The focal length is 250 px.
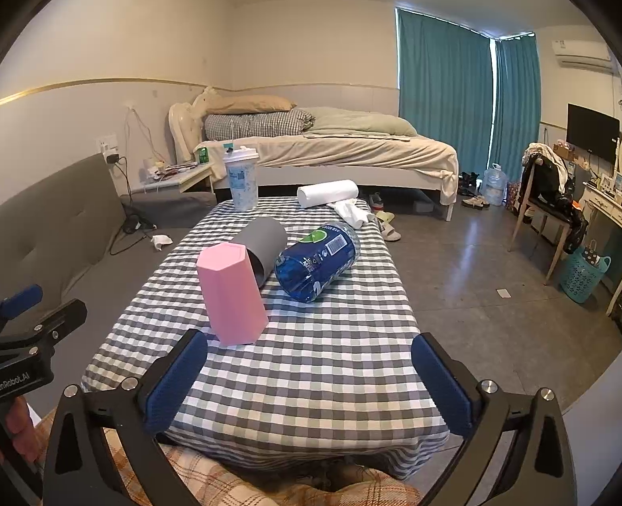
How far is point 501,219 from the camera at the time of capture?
1.894 metres

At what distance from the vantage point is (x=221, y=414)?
171mm

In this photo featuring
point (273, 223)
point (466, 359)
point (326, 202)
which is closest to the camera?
point (273, 223)

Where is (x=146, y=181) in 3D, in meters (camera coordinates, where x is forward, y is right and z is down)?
(1.194, -0.989, -0.439)

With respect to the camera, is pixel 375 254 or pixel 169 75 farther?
pixel 169 75

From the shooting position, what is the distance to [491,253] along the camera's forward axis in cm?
134.2

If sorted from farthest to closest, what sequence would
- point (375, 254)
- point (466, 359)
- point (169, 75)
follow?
point (169, 75) > point (466, 359) > point (375, 254)

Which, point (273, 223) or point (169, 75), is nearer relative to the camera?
point (273, 223)

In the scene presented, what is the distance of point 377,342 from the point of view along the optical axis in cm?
24.2

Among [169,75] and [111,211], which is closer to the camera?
[111,211]

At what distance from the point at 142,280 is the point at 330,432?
2.526 ft

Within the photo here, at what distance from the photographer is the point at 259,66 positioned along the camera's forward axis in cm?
242.9

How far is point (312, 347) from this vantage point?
0.241 metres

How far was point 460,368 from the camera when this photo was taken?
0.069m

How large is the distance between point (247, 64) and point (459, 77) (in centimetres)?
287.0

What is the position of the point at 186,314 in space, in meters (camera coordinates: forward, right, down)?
(0.277, -0.158, 0.077)

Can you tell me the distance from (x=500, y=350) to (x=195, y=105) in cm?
261.6

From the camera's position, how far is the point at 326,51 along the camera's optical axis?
91.27 inches

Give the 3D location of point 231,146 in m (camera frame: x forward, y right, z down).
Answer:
(0.495, -0.177, -0.241)

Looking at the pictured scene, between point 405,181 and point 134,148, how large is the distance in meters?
1.830

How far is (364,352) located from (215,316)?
6.15 inches

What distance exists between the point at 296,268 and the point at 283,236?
0.320ft

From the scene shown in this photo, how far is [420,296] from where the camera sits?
1.039m
